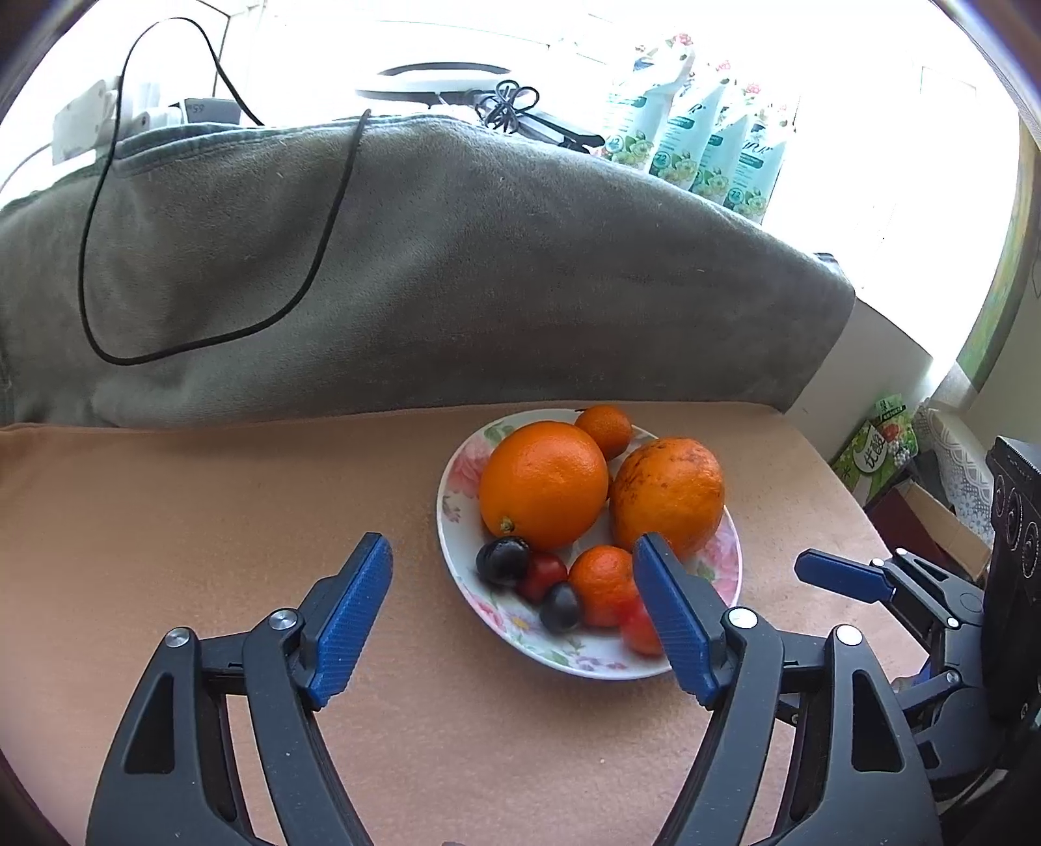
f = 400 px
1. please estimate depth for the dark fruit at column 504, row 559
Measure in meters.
0.170
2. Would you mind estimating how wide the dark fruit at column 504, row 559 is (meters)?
0.024
